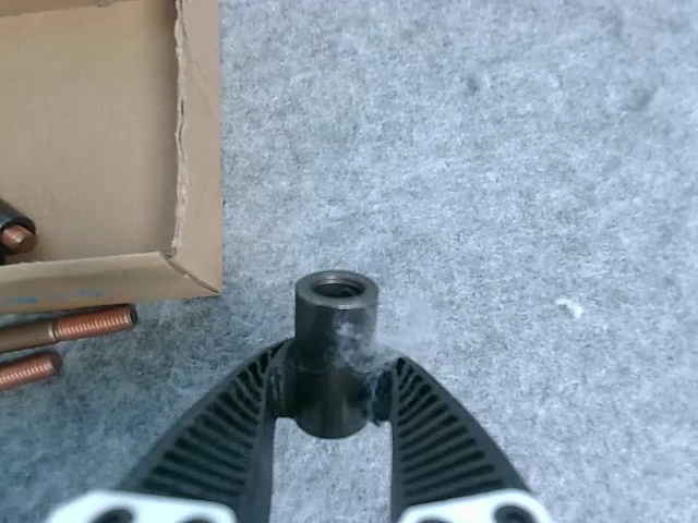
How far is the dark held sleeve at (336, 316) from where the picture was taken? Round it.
10 centimetres
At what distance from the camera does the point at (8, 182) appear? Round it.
21 centimetres
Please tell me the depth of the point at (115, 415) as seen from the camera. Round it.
19 centimetres
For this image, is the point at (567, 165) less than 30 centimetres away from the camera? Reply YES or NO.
YES
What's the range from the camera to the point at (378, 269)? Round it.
20 centimetres
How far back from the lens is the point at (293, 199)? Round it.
20 centimetres
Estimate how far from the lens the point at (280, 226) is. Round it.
20 centimetres
